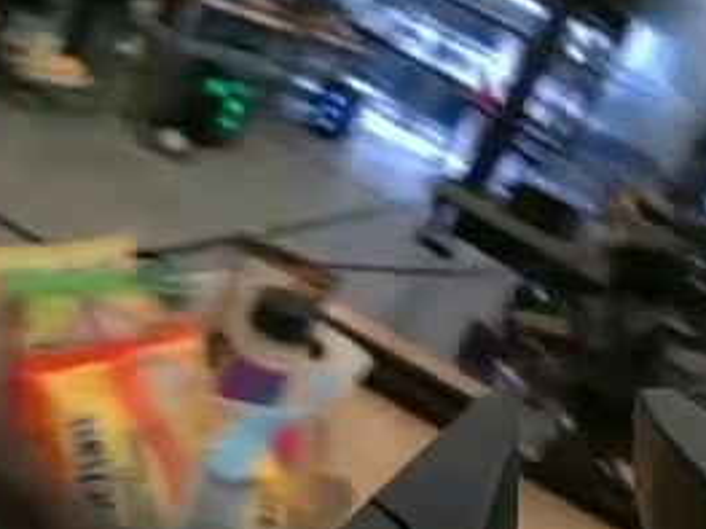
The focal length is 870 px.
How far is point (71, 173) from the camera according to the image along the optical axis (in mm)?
3771

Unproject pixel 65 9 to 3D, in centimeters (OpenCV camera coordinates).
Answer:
(-139.3, -126.3, 455.9)

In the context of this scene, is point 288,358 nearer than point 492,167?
Yes

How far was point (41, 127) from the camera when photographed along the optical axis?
4.14 meters

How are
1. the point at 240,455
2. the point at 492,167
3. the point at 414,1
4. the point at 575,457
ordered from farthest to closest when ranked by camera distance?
the point at 414,1 > the point at 492,167 > the point at 575,457 > the point at 240,455

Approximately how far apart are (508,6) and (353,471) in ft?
15.39

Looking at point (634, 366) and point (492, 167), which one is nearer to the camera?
point (634, 366)

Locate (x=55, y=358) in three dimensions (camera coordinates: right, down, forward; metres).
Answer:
(-0.127, 0.041, 0.402)

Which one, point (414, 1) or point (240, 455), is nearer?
point (240, 455)

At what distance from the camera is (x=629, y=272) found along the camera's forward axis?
0.64m

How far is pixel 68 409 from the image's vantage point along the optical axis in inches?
15.74

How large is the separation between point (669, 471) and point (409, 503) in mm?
29

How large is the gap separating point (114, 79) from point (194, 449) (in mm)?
4561

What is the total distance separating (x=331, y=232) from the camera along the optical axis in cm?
446.1

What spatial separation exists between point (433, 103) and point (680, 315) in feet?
15.40

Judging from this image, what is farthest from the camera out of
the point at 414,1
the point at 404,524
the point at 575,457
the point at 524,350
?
the point at 414,1

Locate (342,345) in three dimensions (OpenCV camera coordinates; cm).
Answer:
(-0.6, 6.3, 68.7)

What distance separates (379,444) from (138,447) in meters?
0.34

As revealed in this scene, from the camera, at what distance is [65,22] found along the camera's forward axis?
15.010 ft

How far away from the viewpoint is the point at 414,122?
523.4cm

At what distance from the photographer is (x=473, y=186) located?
1.32 m

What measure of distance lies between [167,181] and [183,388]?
12.681 feet

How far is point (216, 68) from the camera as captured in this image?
16.123 ft
